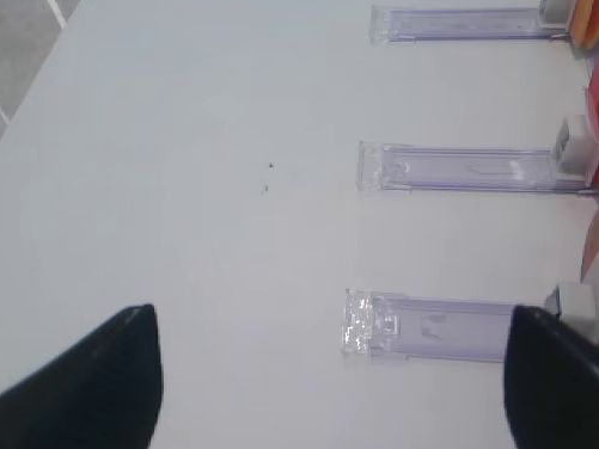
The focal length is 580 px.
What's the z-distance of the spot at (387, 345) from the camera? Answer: about 32.7 centimeters
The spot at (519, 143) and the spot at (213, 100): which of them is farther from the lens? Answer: the spot at (213, 100)
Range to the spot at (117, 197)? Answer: about 41.5 centimeters
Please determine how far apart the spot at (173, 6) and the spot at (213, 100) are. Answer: about 13.6 centimeters
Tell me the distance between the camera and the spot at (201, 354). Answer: about 34.1 centimeters
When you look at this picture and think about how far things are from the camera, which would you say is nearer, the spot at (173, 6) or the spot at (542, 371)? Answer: the spot at (542, 371)
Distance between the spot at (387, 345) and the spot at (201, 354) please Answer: about 10.6 centimeters
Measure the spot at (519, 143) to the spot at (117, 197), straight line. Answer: about 27.8 centimeters
